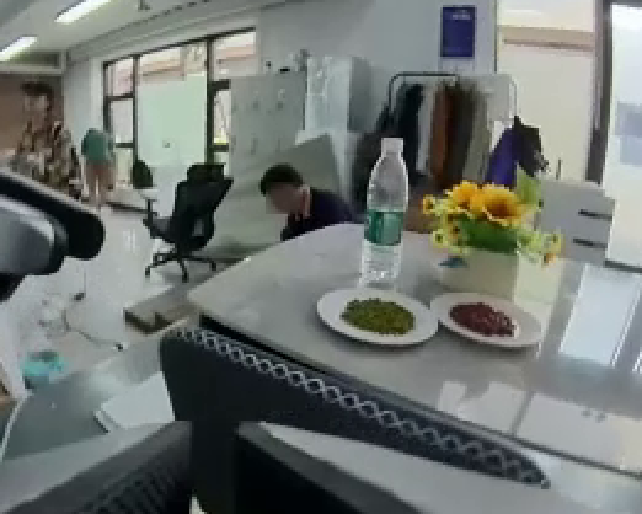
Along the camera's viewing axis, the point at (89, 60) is 4879 mm out.
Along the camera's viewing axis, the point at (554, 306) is 593 mm out.
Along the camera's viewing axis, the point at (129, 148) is 5082 mm out.
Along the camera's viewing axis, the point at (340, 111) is 3318 mm out.
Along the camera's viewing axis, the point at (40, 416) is 1039 mm out.
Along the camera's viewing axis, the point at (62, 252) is 128 mm out.
